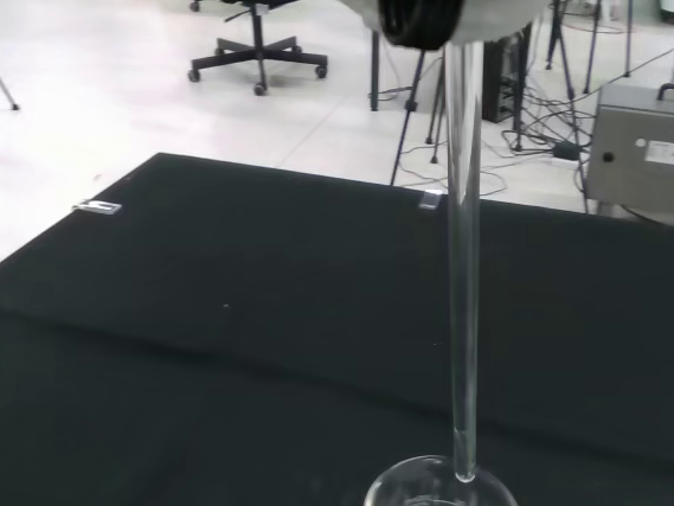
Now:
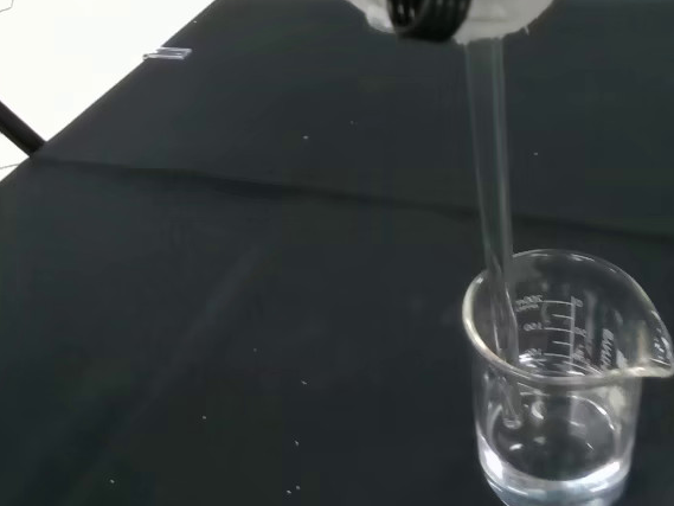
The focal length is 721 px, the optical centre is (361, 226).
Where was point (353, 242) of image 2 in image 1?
[262, 417]
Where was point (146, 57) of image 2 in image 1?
[75, 208]
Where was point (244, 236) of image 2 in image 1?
[156, 402]
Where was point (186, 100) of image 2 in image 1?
[111, 256]
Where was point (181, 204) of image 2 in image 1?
[97, 363]
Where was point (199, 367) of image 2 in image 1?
out of view
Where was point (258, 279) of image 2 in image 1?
[167, 448]
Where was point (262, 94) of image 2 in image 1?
[186, 258]
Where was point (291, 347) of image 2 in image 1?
out of view
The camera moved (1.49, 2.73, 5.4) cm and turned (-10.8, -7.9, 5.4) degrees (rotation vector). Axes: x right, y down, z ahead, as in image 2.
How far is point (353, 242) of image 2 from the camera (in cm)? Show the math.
Same point in image 1: (262, 417)
Lens distortion: small
Without the rotation = (262, 417) rotated by (10.8, 7.9, -5.4) degrees = (375, 279)
Disparity in y = 279 - 242 = 37 px
Pixels from centre = 279 - 226 = 53 px
Depth = (focal length * move down - pixels from centre * move ahead) / disparity = (721 * 2.73 - 53 * 5.4) / 37 = (1968.33 - 286.2) / 37 = 1682.13 / 37 = 45.5 cm
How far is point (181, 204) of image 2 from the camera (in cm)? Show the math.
Same point in image 1: (97, 363)
Lens distortion: small
Without the rotation = (97, 363) rotated by (10.8, 7.9, -5.4) degrees = (216, 241)
Disparity in y = 241 - 204 = 37 px
Pixels from centre = 241 - 226 = 15 px
Depth = (focal length * move down - pixels from centre * move ahead) / disparity = (721 * 2.73 - 15 * 5.4) / 37 = (1968.33 - 81) / 37 = 1887.33 / 37 = 51.0 cm
